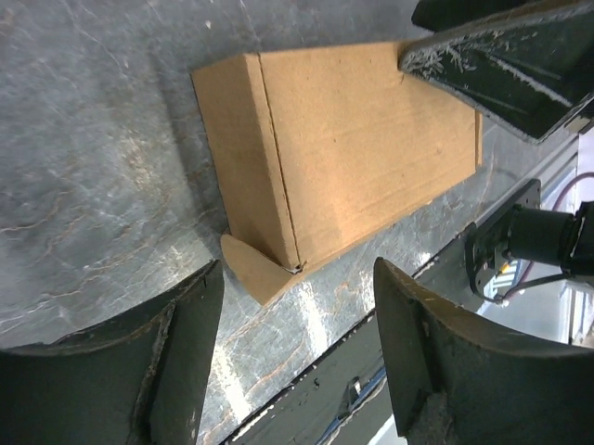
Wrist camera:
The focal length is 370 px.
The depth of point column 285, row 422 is 10 in.
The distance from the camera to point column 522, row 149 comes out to 18 in.
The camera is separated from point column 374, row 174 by 7 in.
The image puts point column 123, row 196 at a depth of 6 in.
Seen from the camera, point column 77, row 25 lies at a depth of 5 in.
